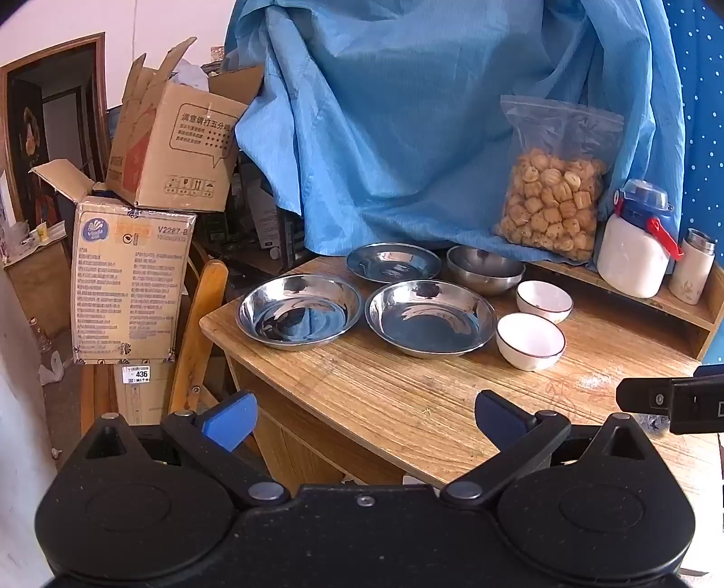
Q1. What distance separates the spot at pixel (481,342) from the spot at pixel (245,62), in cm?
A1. Around 63.0 cm.

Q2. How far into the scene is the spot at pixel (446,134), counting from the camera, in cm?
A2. Its depth is about 49.5 cm.

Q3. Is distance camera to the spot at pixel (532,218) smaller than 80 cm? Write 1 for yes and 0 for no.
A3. 1

